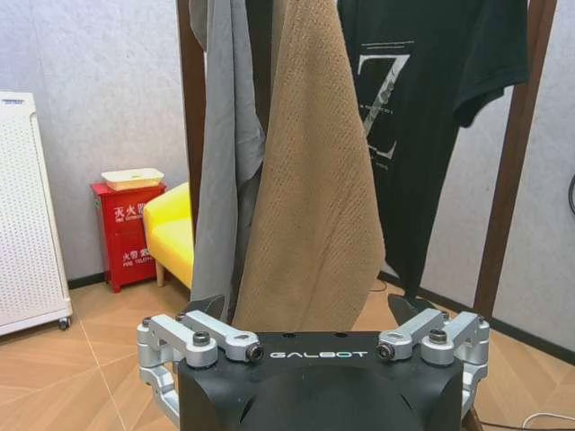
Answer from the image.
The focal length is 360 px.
Input: Does the camera see the spot at (x=190, y=49) from a shorter distance than the spot at (x=149, y=200)? Answer yes or no.
Output: yes
Input: How far away from the viewer does the spot at (x=128, y=378) sit, in metres?
Output: From where the picture was taken, the spot at (x=128, y=378) is about 1.34 m away.
Input: Estimate the camera's range to the spot at (x=139, y=136). I need it in metres.
Output: The range from the camera to the spot at (x=139, y=136) is 2.06 m.
